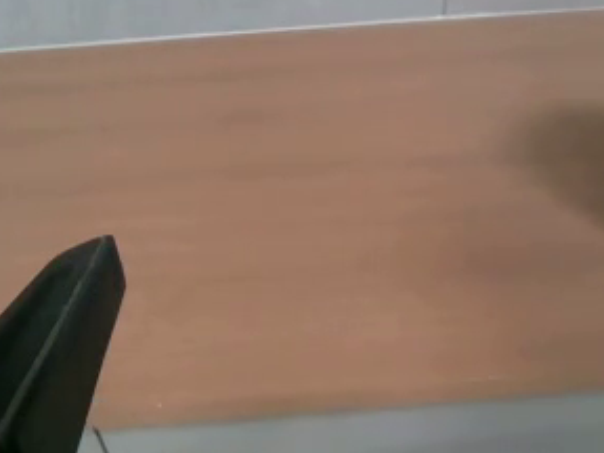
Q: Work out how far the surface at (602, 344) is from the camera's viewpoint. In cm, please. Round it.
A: The depth is 40 centimeters.
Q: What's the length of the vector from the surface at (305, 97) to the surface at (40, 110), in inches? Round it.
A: I'd say 11 inches.
